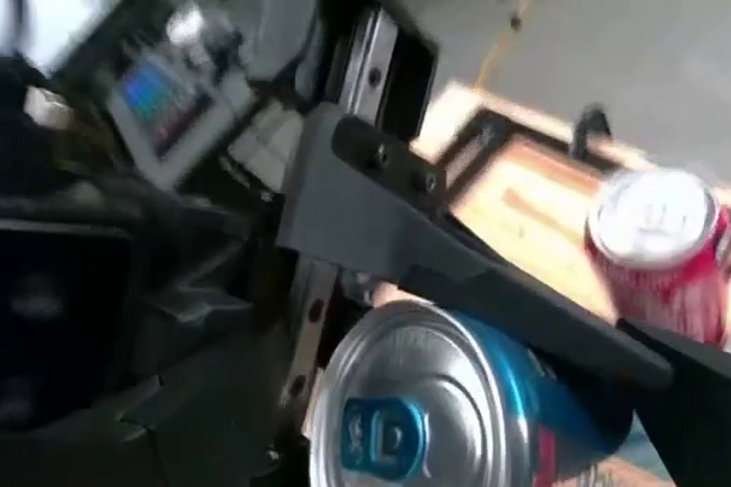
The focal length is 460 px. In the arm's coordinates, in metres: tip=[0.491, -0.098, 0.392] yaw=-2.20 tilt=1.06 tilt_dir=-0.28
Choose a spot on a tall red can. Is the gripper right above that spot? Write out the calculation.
Tall red can: at (659, 225)
Going straight down, the gripper lands at: (462, 333)
Offset right in the picture ≈ 0.051 m
Offset up in the picture ≈ 0.080 m
Picture right, in the arm's axes = (cos(yaw), sin(yaw)) = (cos(-2.20), sin(-2.20)) = (-0.589, -0.808)
Picture up, in the arm's axes = (-sin(yaw), cos(yaw)) = (0.808, -0.589)
Move = offset right × picture right + offset up × picture up = 0.051 × (-0.589, -0.808) + 0.080 × (0.808, -0.589) = (0.035, -0.088) m
Target = tip + move = (0.491, -0.098) + (0.035, -0.088) = (0.526, -0.186) m
Length of the move = √(0.035² + (-0.088)²) = 0.095 m
Lined up (within 0.02 m)? 0.095 ≥ 0.02, so no
